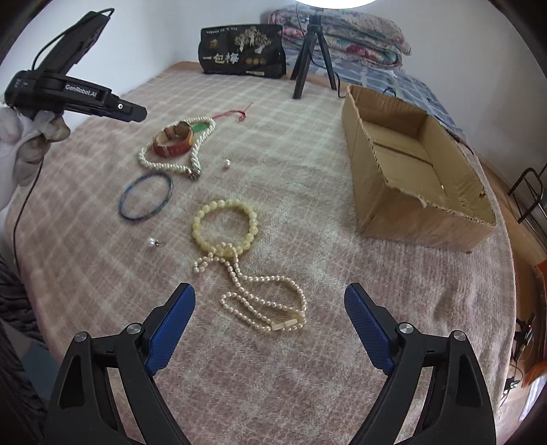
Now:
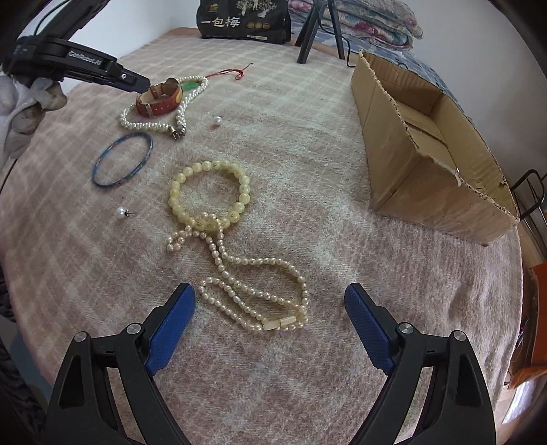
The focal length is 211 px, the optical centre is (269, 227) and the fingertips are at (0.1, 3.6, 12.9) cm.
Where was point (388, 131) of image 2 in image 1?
[367, 167]
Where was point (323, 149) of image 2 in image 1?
[316, 185]
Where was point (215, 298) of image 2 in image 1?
[234, 308]
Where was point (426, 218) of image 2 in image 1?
[405, 235]
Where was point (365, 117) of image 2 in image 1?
[352, 150]
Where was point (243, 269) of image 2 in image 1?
[255, 285]
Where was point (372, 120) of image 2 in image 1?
[357, 155]
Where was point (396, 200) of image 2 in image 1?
[375, 223]
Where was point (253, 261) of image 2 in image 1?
[262, 278]
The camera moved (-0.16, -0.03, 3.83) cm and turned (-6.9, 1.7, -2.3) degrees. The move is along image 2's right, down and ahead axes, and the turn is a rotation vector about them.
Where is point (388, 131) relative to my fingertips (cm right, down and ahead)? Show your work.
Same point in image 1: (367, 167)
Lens distortion: too large to triangulate
Depth: about 11.9 cm
Right of the camera: about 8.4 cm
Down from the camera: about -6.7 cm
From the fingertips = (right, down, depth) - fingertips = (8.4, -6.7, 11.9) - (0.1, 3.6, 12.9) = (8.3, -10.3, -1.0) cm
Would the fingertips close on that exact spot? no
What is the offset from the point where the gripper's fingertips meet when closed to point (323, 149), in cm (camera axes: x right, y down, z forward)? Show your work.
Same point in image 1: (316, 185)
Lens distortion: too large to triangulate
Depth: about 17.1 cm
Right of the camera: about 4.8 cm
Down from the camera: about -6.8 cm
From the fingertips = (right, down, depth) - fingertips = (4.8, -6.8, 17.1) - (0.1, 3.6, 12.9) = (4.7, -10.4, 4.2) cm
Would the fingertips close on that exact spot? no
